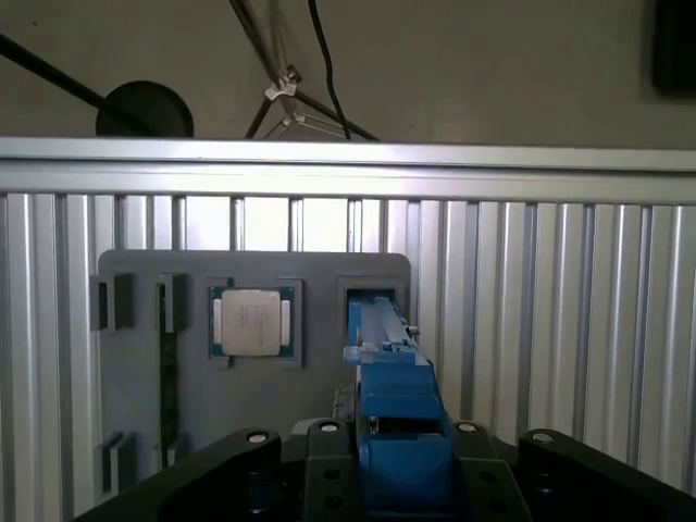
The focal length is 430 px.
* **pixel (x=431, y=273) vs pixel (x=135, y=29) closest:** Pixel (x=431, y=273)
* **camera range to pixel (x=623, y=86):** 43.1 inches
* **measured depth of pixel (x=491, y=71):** 42.9 inches
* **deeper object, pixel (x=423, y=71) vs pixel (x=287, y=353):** Pixel (x=423, y=71)
